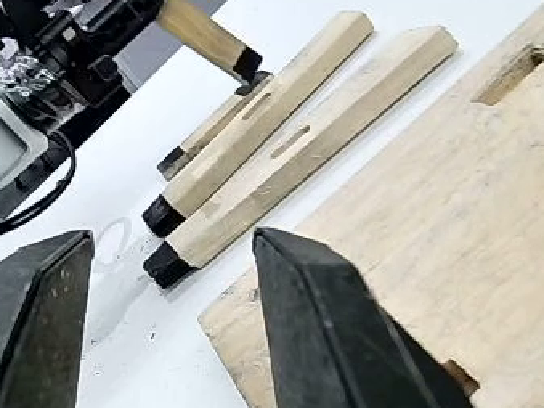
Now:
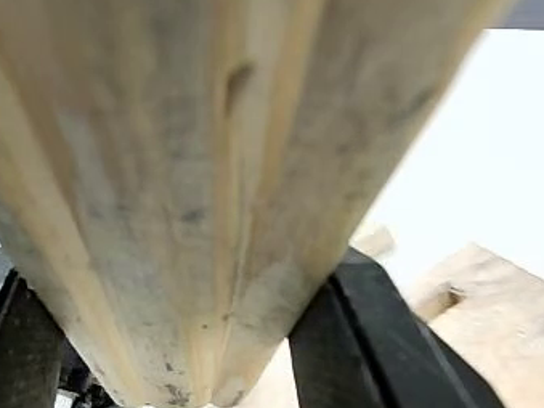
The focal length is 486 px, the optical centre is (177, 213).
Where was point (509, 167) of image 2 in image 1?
out of view
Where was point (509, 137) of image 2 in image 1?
out of view
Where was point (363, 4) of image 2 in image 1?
out of view
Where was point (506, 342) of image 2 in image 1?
out of view
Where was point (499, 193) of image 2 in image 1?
out of view
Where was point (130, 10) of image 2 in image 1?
out of view
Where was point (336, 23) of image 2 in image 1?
out of view
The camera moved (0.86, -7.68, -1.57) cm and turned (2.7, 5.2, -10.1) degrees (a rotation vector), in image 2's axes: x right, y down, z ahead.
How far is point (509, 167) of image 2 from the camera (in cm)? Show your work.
Match in image 1: out of view, so can't triangulate
Estimated depth ≈ 33.8 cm
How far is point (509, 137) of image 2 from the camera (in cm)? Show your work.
Match in image 1: out of view, so can't triangulate
Estimated depth ≈ 36.0 cm
